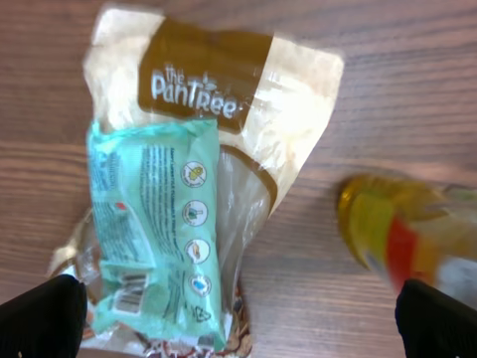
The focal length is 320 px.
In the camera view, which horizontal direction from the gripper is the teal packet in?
left
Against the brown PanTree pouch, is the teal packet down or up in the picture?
down
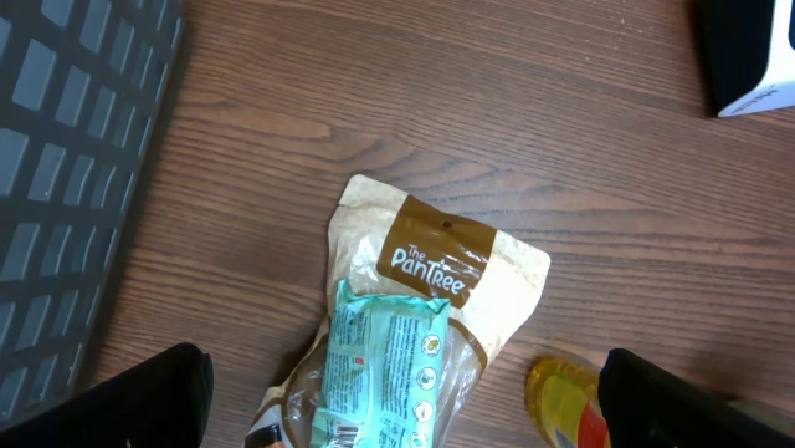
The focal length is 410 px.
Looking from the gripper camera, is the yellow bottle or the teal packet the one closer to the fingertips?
teal packet
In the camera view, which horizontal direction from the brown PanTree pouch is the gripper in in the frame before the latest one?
right
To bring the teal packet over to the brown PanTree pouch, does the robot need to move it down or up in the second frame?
up
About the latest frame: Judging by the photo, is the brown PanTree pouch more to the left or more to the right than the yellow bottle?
left
